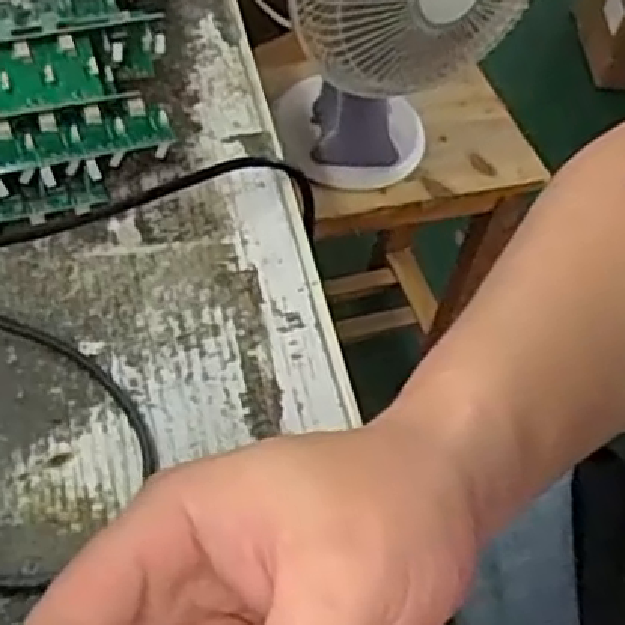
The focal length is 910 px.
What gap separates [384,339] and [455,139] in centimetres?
29.8

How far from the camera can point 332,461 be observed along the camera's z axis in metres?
0.23

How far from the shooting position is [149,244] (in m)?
0.38

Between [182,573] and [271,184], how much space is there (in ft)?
0.74

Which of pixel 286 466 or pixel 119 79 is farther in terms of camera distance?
pixel 119 79

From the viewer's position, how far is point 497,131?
91.6 centimetres

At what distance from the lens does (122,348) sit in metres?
0.35

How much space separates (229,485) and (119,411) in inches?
4.72

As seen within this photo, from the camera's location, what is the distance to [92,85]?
40.1 cm

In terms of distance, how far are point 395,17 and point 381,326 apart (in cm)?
50.1

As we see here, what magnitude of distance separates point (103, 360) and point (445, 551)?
17.3cm

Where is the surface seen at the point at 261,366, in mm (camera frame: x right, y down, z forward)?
(-20, 21, 350)

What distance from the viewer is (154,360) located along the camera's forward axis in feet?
1.14

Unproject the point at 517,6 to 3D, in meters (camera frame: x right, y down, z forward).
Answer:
(0.162, -0.244, 0.752)

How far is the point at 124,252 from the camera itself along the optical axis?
14.81 inches

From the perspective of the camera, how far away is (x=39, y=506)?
1.002 feet

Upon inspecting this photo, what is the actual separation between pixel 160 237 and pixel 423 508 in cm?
20.5

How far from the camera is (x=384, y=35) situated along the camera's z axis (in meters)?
0.69

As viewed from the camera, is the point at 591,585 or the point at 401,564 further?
the point at 591,585

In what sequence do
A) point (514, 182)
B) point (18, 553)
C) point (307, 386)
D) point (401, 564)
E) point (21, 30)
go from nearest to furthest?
point (401, 564), point (18, 553), point (307, 386), point (21, 30), point (514, 182)

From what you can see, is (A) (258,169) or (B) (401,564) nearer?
(B) (401,564)

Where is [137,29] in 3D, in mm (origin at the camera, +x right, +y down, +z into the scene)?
(-79, -126, 406)

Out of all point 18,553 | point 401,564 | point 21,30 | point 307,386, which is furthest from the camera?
point 21,30
